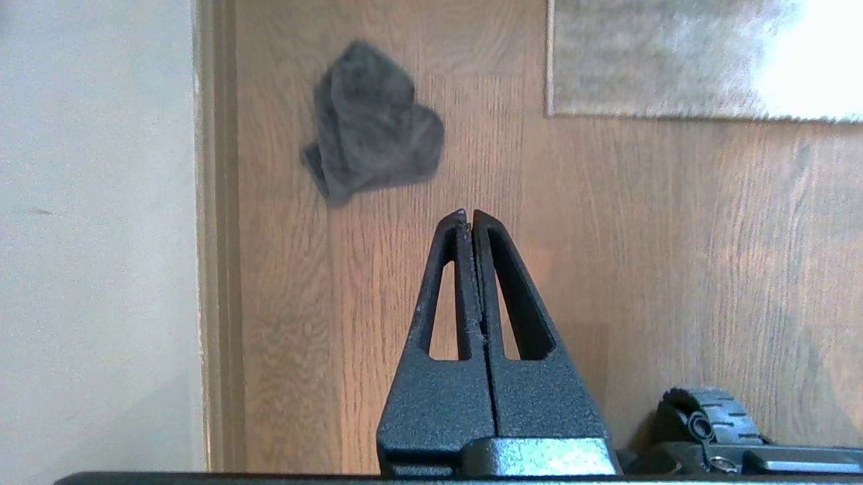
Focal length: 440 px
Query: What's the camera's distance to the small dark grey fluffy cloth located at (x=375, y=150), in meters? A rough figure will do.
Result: ~0.57 m
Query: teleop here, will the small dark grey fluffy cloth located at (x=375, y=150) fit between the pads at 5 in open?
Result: nope
